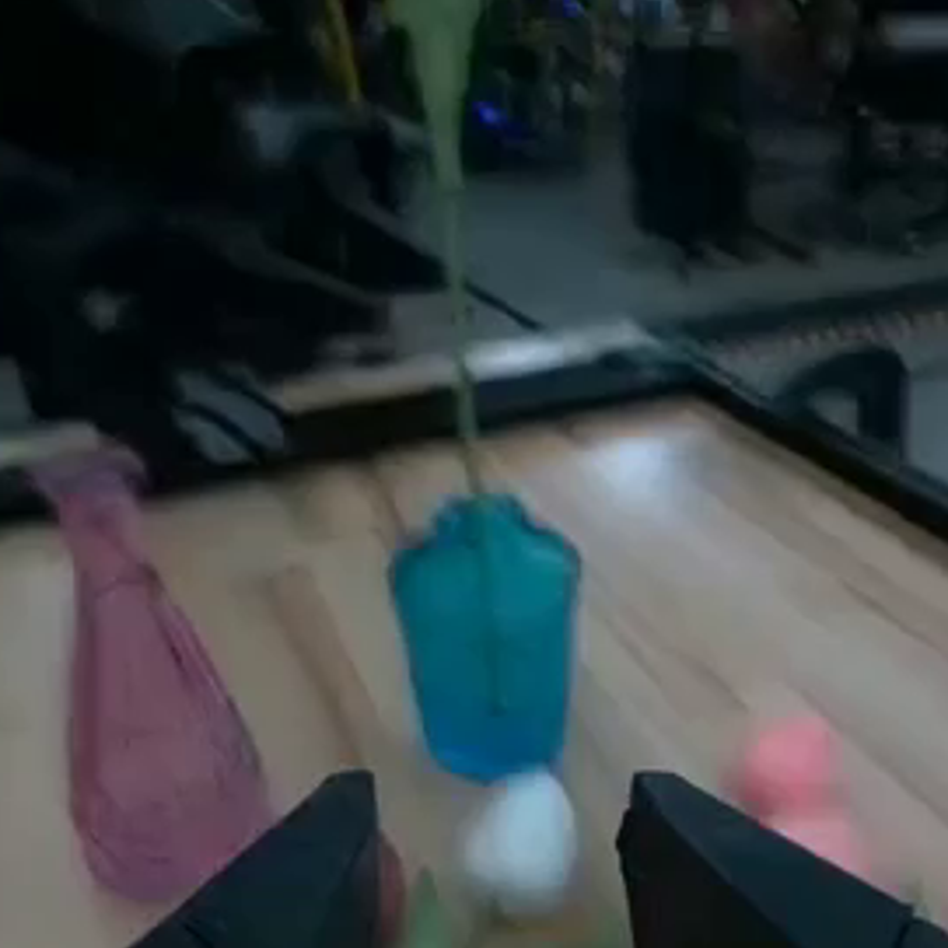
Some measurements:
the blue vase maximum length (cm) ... 10
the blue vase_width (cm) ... 6
